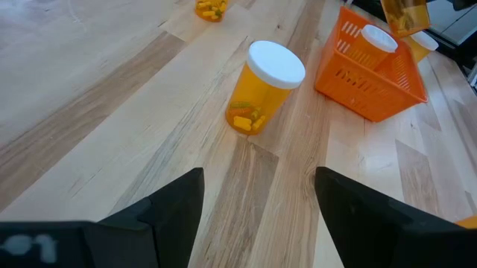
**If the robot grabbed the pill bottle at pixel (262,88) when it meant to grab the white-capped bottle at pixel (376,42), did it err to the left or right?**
Left

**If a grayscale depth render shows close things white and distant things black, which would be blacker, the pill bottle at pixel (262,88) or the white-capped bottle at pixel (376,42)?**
The white-capped bottle

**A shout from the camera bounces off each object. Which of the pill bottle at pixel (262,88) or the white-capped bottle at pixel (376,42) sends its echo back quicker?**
The pill bottle

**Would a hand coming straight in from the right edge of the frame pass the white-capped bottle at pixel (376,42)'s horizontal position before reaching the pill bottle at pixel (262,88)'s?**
Yes

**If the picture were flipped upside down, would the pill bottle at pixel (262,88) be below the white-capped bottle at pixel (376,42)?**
No

